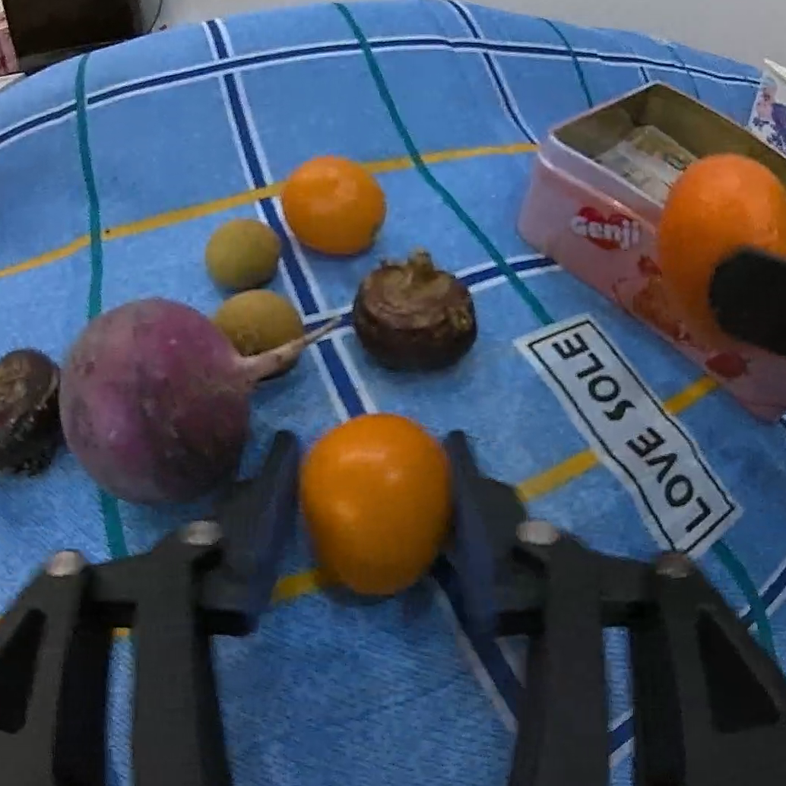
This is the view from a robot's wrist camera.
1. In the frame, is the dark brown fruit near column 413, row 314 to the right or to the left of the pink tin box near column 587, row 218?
left
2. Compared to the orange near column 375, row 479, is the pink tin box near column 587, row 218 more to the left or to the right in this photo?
right
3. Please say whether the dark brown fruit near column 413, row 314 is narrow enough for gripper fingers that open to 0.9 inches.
no
